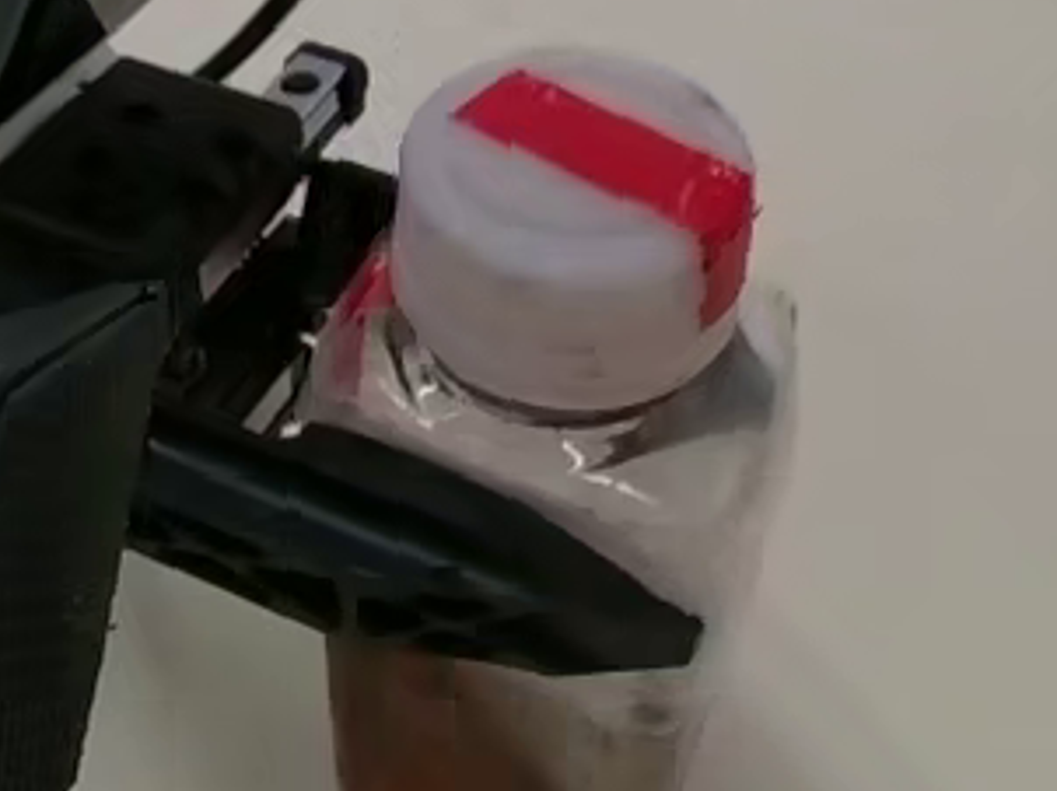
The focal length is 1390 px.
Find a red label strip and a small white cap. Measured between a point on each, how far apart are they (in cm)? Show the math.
Red label strip: at (701, 194), depth ≈ 14.3 cm
Small white cap: at (575, 187), depth ≈ 14.2 cm
Offset in the image plane ≈ 1.3 cm
Depth offset = 14.3 − 14.2 = 0.1 cm
Distance = √(offset in the image plane² + depth offset²) = √(1.3² + 0.1²) = 1.3 cm
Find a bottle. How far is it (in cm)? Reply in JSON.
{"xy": [554, 334], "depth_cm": 14.1}
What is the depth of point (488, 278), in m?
0.140
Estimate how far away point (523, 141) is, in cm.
14.7
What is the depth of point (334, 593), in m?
0.153
